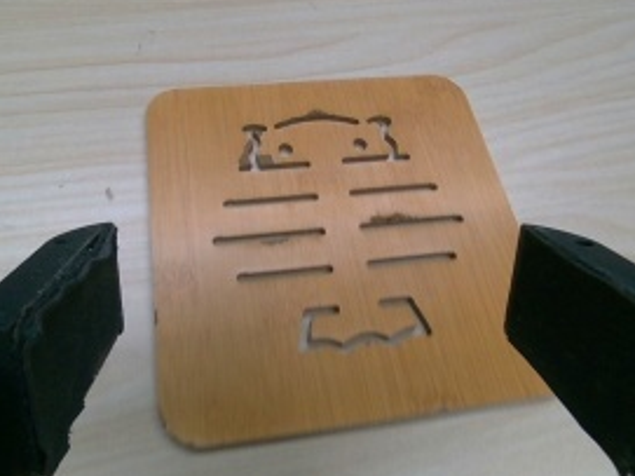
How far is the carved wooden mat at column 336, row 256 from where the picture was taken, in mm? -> Its depth is about 192 mm.
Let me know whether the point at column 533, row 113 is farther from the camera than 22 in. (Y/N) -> N
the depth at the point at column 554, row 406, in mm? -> It's about 181 mm away.
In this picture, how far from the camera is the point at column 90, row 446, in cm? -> 15.1 cm from the camera.
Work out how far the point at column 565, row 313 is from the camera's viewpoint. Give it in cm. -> Looks like 8.8 cm.
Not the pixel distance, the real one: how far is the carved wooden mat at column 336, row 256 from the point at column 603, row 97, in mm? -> Estimated: 161 mm.
